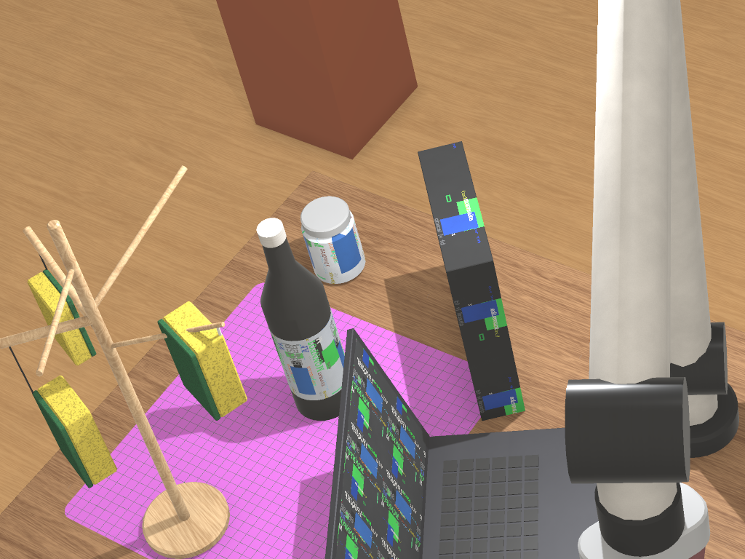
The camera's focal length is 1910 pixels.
how far away is the surface at column 559, row 269 from the camera in this shot
A rough figure will do. Answer: 2.4 m.
For this image, determine the depth of the surface at column 411, row 49. A rough figure will do. Answer: 4.1 m.
What's the camera's distance to the box at column 472, row 280? A rough figure will do. Answer: 2.1 m.
Compute the depth of the surface at column 326, row 356 in camera coordinates. A rough figure will do. Answer: 2.2 m.
hey which is further back, the jar at column 332, row 240 or the sponge at column 48, row 303 Answer: The jar.
What distance separates the surface at column 511, row 412 from the camera? A rough figure will do. Answer: 2.3 m.
Which of these is closer to the viewer: the surface at column 465, row 498 or the surface at column 638, row 123? Answer: The surface at column 638, row 123.
In three-dimensional space, how far apart are the surface at column 559, row 269 and the surface at column 326, row 356? A rough figure will do. Answer: 0.4 m.
